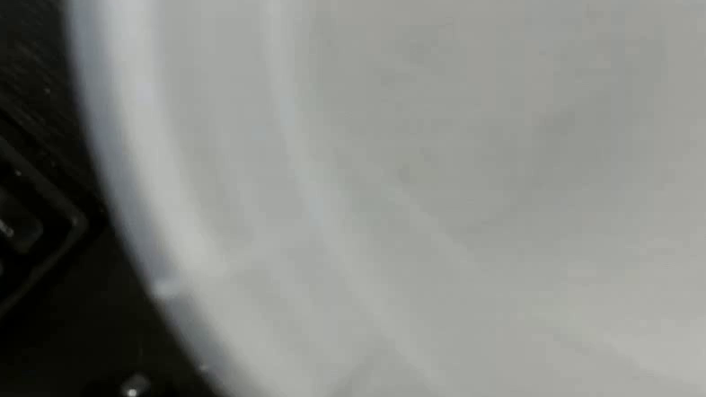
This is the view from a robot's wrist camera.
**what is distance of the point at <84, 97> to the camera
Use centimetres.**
The point at <84, 97> appears at a camera distance of 26.1 centimetres.

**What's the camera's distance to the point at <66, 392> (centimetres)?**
The depth of the point at <66, 392> is 27.4 centimetres.

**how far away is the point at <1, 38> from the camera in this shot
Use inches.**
The point at <1, 38> has a depth from the camera of 10.1 inches.

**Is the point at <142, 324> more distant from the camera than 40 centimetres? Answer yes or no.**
No.

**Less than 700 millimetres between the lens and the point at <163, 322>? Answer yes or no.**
Yes.

